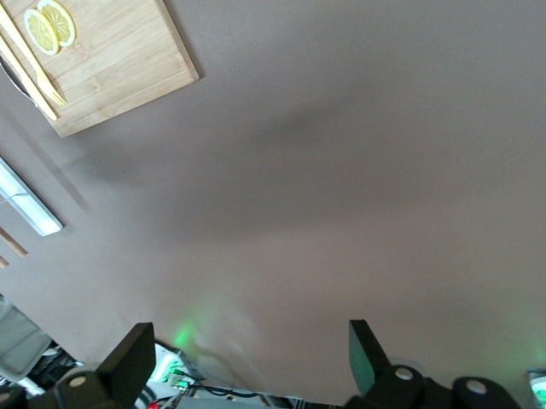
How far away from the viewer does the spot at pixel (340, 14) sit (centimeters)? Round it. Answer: 36
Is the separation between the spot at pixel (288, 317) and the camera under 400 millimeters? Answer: No.
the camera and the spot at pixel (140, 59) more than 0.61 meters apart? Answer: No.
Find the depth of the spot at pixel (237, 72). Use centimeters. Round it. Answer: 43
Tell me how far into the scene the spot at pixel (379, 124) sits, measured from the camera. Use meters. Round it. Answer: 0.41
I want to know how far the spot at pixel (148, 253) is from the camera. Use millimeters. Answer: 738
